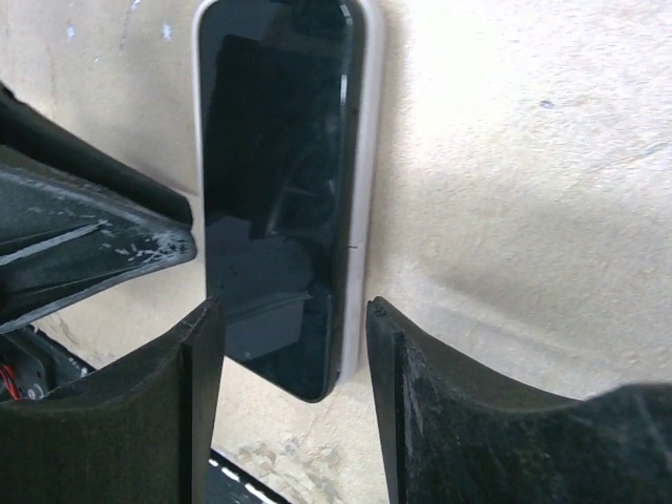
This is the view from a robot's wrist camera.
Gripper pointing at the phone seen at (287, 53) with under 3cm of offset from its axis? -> no
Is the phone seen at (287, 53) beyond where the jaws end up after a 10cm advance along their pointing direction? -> no
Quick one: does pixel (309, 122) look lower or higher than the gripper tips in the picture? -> higher
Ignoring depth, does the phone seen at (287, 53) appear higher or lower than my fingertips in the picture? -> higher
